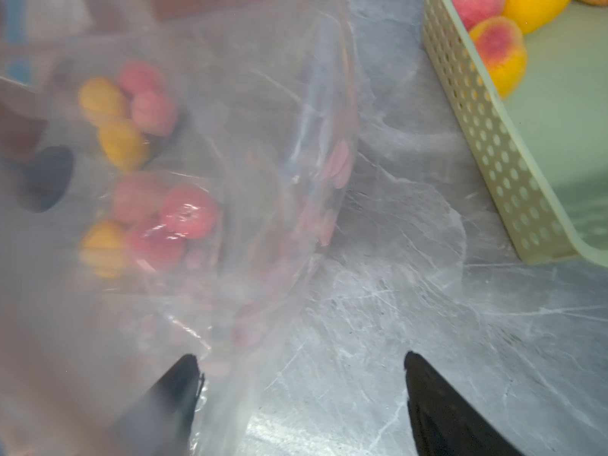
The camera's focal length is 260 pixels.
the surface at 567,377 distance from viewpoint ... 19.9 cm
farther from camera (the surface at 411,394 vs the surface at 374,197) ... the surface at 374,197
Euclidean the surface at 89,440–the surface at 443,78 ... 52.7 cm
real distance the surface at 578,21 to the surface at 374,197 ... 26.0 cm
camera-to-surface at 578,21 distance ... 25.9 cm
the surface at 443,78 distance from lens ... 27.6 cm
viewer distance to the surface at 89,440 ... 27.6 cm
